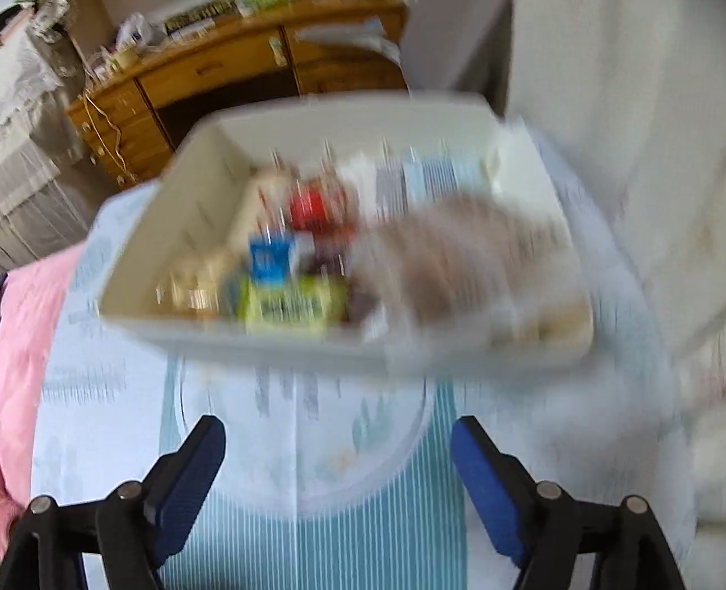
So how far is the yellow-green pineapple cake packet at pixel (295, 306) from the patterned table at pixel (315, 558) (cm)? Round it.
roughly 17 cm
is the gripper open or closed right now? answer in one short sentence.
the gripper is open, with a wide gap between its two fingers.
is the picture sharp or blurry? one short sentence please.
it's blurry, especially around the container and the things in it.
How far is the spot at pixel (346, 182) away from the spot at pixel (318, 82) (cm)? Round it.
roughly 81 cm
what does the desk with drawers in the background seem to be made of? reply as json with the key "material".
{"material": "wood"}
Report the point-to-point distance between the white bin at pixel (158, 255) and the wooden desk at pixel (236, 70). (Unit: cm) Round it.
roughly 89 cm
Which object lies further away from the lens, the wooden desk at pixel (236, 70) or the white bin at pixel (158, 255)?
the wooden desk
